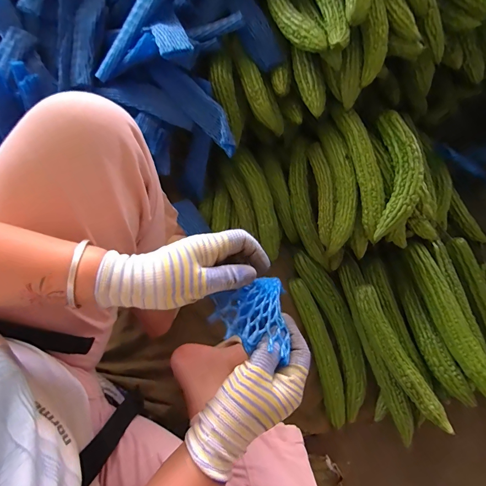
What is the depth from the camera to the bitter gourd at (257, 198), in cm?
66.1
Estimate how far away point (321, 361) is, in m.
0.628
